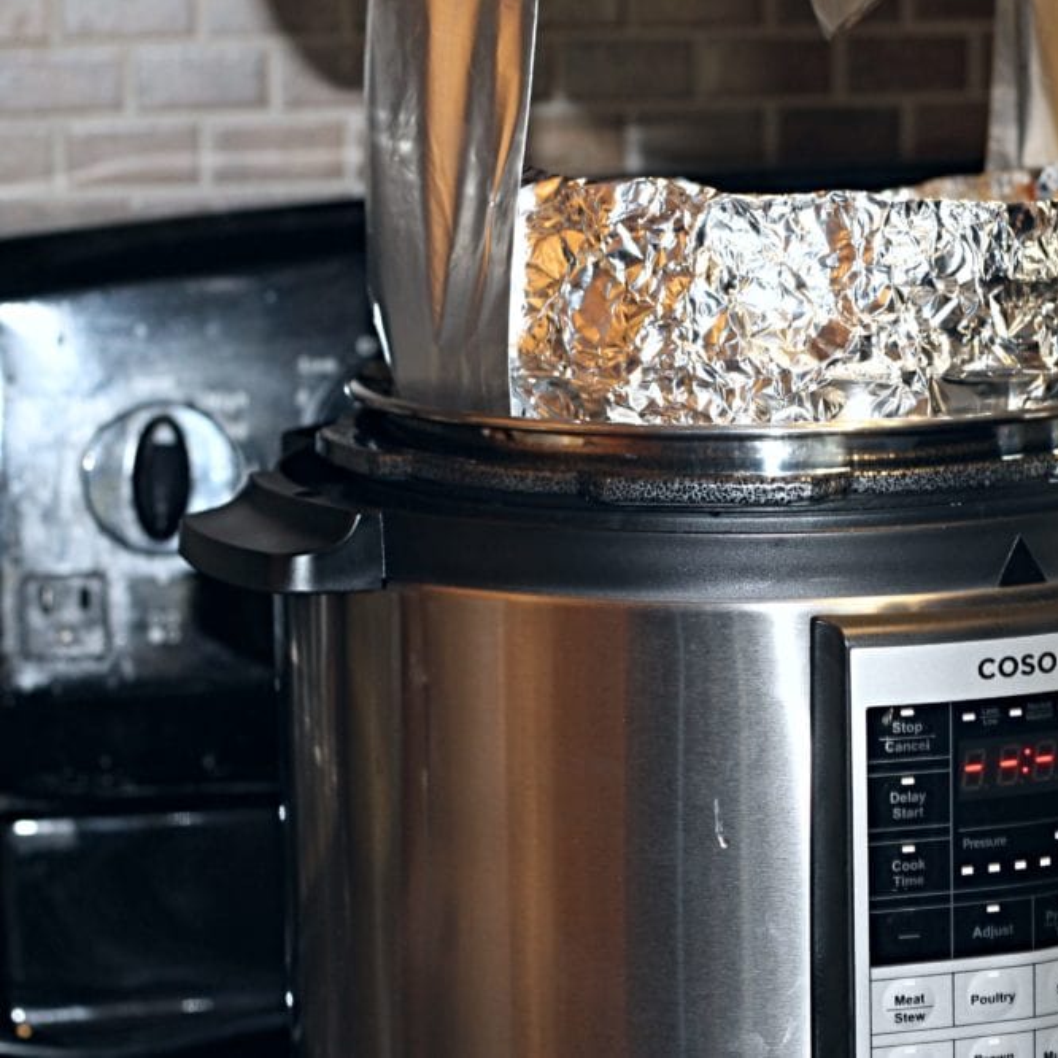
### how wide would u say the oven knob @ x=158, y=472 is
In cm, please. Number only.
5.1

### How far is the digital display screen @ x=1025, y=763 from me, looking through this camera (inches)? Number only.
36.6

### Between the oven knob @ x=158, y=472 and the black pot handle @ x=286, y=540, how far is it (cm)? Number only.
19.6

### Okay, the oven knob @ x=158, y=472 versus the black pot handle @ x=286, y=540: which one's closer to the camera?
black pot handle

